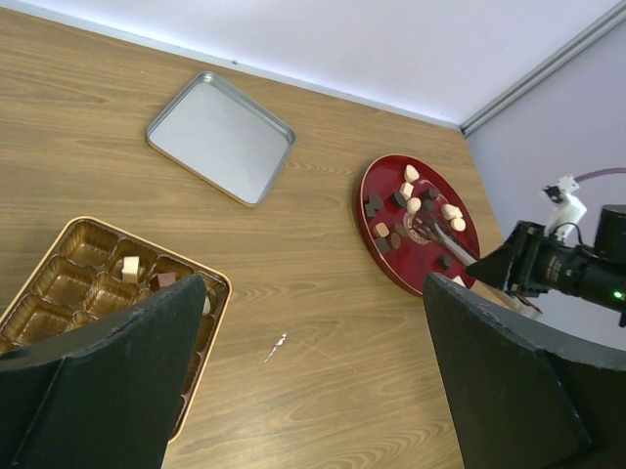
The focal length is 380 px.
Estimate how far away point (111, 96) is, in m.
0.517
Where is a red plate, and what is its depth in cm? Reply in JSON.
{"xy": [407, 266], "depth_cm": 67.1}
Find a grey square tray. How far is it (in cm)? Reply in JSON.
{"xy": [213, 131], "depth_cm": 58.1}
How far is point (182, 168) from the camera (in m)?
0.528
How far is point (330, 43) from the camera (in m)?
0.689
